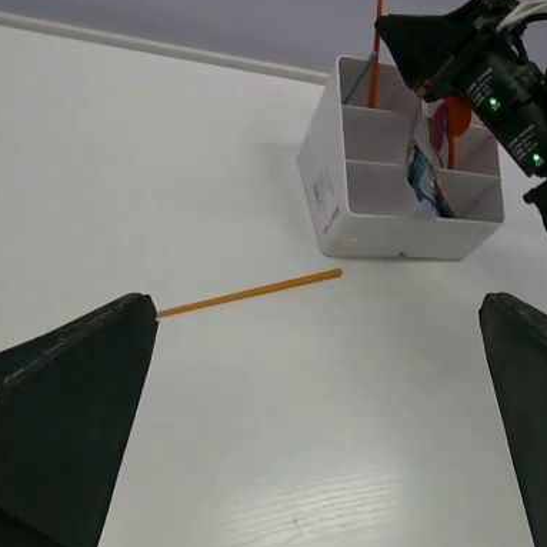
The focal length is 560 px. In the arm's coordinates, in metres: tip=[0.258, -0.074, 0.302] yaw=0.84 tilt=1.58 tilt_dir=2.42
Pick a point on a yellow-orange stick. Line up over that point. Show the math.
Yellow-orange stick: at (336, 273)
Where the gripper would land: (162, 538)
Error right in the image ≈ 0.118 m
Error up in the image ≈ 0.241 m
Image right, in the arm's axes = (cos(yaw), sin(yaw)) = (cos(0.84), sin(0.84)) = (0.667, 0.745)
Image up, in the arm's axes = (-sin(yaw), cos(yaw)) = (-0.745, 0.667)
Move = error right × image right + error up × image up = 0.118 × (0.667, 0.745) + 0.241 × (-0.745, 0.667) = (-0.101, 0.249) m
New position = tip + move = (0.258, -0.074) + (-0.101, 0.249) = (0.157, 0.175) m
Length of the move = √((-0.101)² + 0.249²) = 0.269 m
Lined up to begin with (within 0.02 m)? 0.269 ≥ 0.02, so no
